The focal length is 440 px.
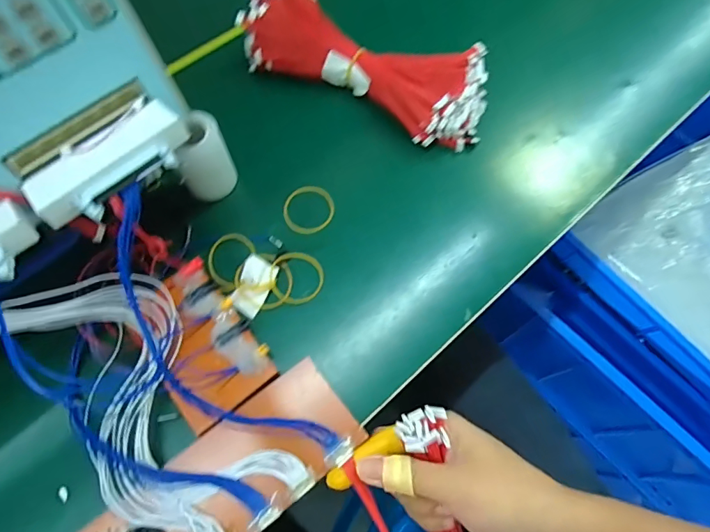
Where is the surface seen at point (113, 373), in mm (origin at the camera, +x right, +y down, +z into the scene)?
(-178, 79, 323)

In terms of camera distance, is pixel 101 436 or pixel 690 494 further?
pixel 690 494

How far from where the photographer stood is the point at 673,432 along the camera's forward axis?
57.8cm

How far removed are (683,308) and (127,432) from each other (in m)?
0.749

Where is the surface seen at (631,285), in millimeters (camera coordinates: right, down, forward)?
(381, 27, 604)

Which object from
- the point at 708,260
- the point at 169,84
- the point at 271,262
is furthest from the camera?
the point at 708,260

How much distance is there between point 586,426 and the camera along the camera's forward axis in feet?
2.580

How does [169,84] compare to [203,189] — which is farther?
[203,189]

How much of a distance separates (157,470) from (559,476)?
1.368 feet

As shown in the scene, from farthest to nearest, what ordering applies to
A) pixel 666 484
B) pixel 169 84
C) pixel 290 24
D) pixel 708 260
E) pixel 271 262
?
pixel 666 484
pixel 708 260
pixel 290 24
pixel 271 262
pixel 169 84

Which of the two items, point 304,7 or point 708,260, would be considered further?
point 708,260

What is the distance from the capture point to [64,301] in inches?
10.45

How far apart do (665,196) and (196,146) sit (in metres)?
0.647

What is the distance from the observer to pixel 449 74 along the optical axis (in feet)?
1.357

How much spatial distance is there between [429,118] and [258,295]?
0.220 metres

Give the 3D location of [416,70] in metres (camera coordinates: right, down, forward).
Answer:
(0.058, -0.184, 0.413)

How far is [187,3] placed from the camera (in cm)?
66.9

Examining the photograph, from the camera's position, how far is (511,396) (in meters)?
0.531

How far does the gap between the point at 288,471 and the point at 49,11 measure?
30.4cm

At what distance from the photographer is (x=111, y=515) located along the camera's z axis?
28.8 centimetres

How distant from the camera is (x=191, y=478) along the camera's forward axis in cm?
29.2

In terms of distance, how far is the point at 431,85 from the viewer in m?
0.405

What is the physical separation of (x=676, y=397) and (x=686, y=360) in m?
0.100
